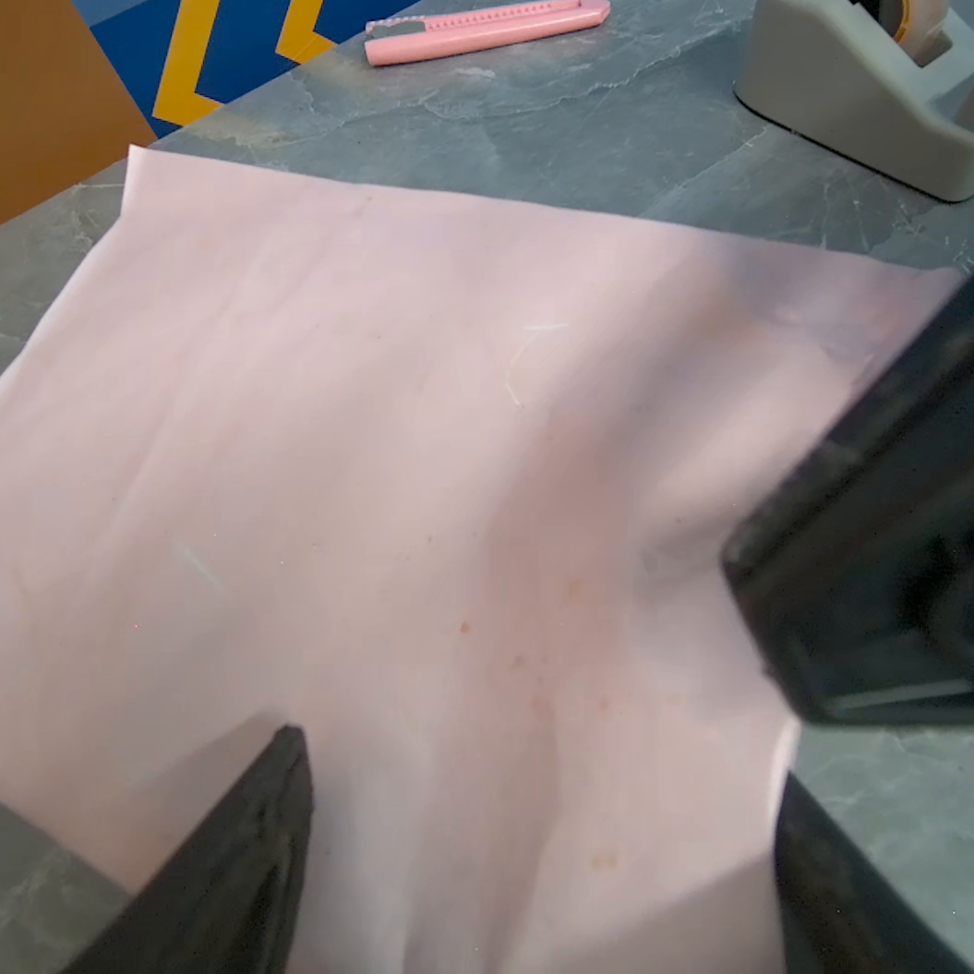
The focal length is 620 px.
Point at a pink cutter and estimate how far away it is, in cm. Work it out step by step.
Pixel: (413, 37)
Edge pixels: (365, 44), (608, 13)
Apparent span = sqrt((608 - 365)^2 + (44 - 13)^2) = 245 px
Physical span ≈ 13.9 cm
Distance from the camera = focal length * physical span / apparent span = 620 * 13.9 / 245 = 35.2 cm
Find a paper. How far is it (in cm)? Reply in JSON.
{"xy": [357, 468], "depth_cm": 12.6}
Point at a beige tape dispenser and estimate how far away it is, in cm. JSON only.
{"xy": [868, 67], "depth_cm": 24.8}
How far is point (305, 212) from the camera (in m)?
0.16
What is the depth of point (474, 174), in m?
0.30
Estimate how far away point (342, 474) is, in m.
0.12
